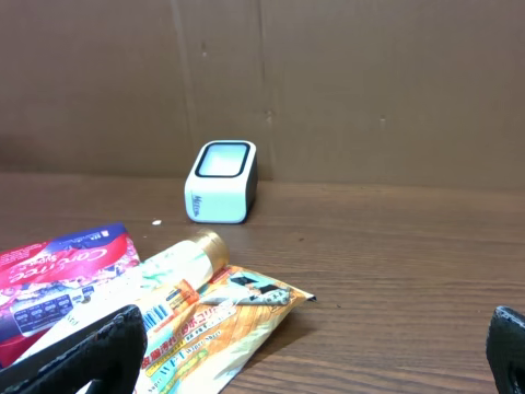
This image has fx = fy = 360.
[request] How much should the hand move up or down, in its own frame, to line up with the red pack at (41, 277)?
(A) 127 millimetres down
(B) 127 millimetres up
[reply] (A)
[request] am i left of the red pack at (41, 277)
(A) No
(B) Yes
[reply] (A)
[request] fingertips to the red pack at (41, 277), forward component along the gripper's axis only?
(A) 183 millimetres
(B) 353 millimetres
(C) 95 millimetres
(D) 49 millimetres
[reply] (A)
